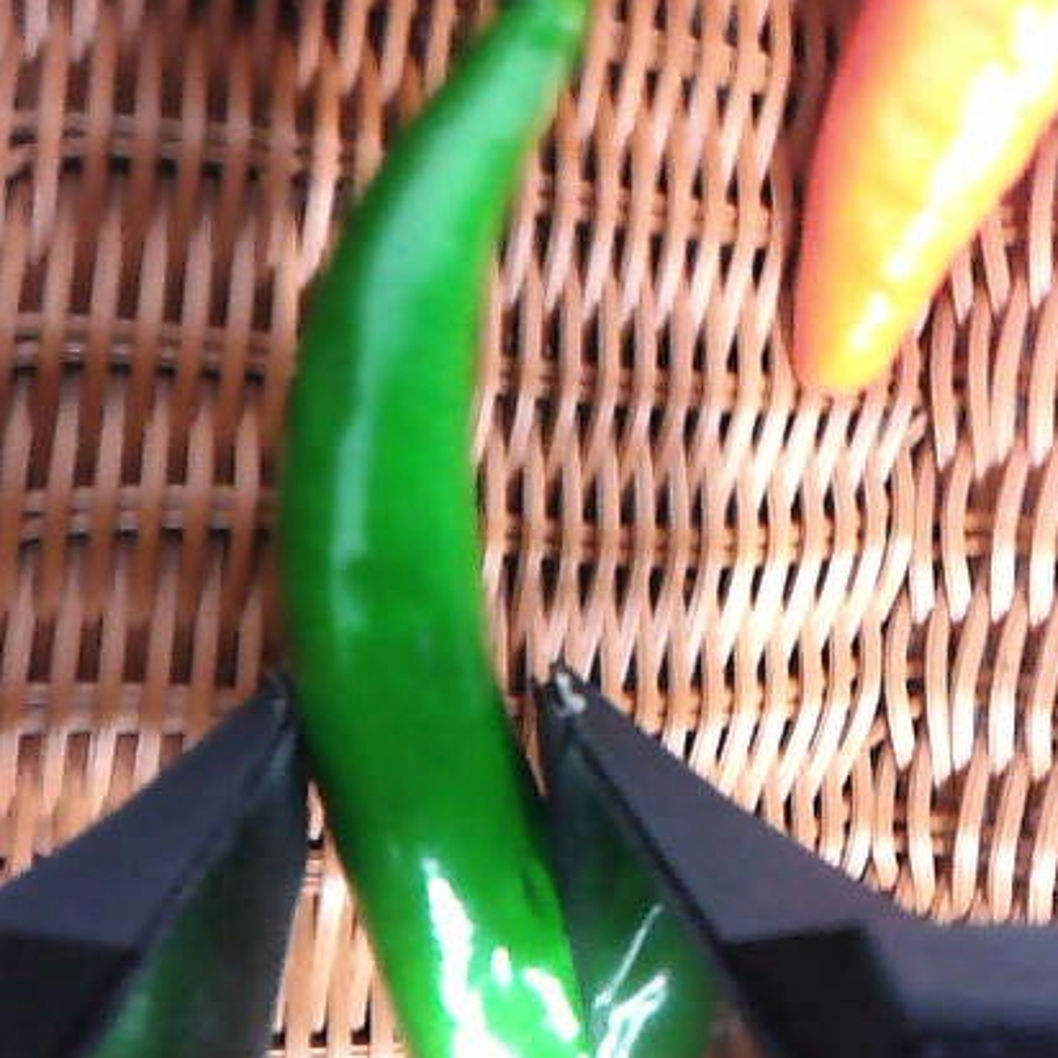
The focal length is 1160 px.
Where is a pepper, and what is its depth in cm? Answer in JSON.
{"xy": [409, 622], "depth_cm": 11.0}
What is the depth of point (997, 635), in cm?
15.9
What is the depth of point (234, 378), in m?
0.138
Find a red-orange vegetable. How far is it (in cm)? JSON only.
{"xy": [961, 70], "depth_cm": 14.1}
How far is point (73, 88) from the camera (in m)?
0.133
